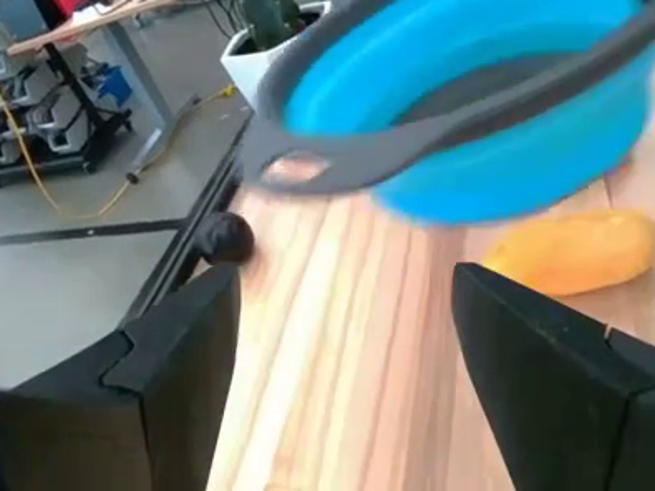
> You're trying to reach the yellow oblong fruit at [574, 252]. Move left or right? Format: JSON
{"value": "right"}
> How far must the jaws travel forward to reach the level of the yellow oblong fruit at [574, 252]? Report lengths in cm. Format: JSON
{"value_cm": 22.5}
